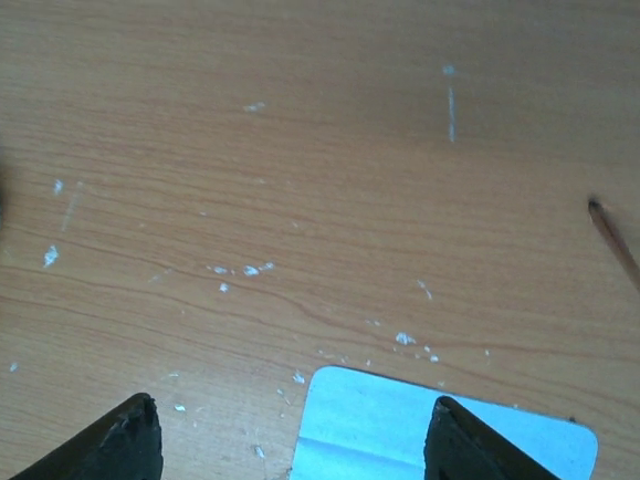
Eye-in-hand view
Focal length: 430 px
sideways offset the light blue cloth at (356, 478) vs gripper
A rough figure will do. Answer: 33 mm right.
Along the approach direction, how far is the light blue cloth past the fingertips? A rough figure will do. Answer: About 74 mm.
vertical offset of the light blue cloth from the tool axis in the tool frame? A rough figure will do. Answer: 125 mm down.
